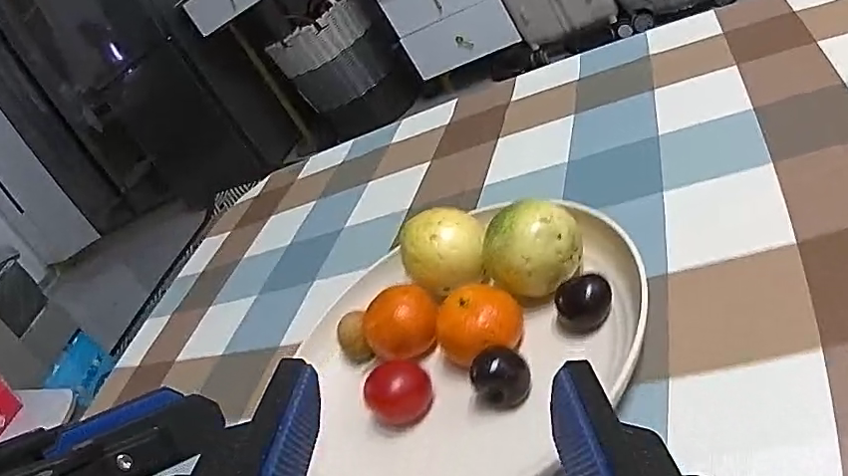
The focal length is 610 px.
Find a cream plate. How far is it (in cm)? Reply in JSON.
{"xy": [468, 457], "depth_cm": 25.3}
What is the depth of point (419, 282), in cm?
32.9
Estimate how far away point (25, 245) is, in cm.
325.8
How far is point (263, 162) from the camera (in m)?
2.320
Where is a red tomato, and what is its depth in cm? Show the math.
Pixel: (397, 389)
Opposite edges: (364, 393), (432, 393)
Size in pixels = 432 - 364 = 68 px
Actual size ≈ 3.3 cm
Depth = focal length · actual size / size in pixels = 610 · 3.3 / 68 = 29.6 cm
